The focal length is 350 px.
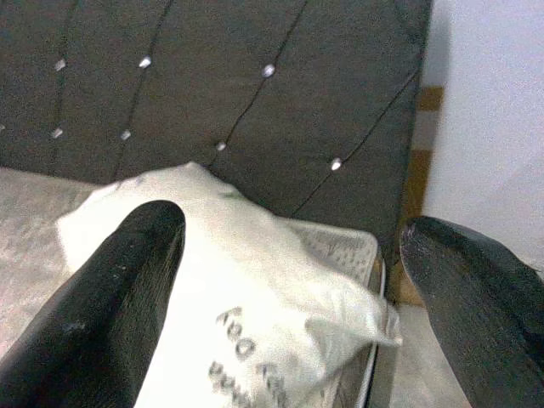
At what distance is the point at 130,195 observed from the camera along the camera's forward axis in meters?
0.682

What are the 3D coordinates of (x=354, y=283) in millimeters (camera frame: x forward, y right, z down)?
(460, 105, 106)

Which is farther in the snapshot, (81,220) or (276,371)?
(81,220)

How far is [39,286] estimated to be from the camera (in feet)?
2.178

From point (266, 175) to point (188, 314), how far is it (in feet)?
1.335

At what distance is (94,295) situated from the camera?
0.200 ft

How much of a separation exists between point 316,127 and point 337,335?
39.1cm

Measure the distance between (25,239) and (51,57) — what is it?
1.456ft

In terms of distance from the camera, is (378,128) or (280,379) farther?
(378,128)

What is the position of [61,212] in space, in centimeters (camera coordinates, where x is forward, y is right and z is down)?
(88.4, -54.4, 2.3)

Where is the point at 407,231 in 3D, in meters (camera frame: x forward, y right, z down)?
(0.103, 0.039, 0.008)

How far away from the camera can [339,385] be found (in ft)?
1.510

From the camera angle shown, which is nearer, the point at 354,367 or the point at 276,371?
the point at 276,371

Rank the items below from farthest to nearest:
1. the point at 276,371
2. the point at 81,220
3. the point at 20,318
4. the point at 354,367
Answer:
the point at 81,220 → the point at 20,318 → the point at 354,367 → the point at 276,371

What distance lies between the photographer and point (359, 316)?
1.439 ft

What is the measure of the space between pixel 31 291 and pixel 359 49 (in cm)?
73.8

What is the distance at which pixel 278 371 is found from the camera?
1.262ft

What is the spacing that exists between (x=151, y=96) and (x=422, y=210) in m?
0.826

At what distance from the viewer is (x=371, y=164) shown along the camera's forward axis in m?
0.660

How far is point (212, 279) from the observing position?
0.453 m

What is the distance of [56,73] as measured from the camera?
0.865m

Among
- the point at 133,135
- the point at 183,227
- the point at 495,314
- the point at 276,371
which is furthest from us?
the point at 133,135

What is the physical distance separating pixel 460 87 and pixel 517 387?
97.5cm
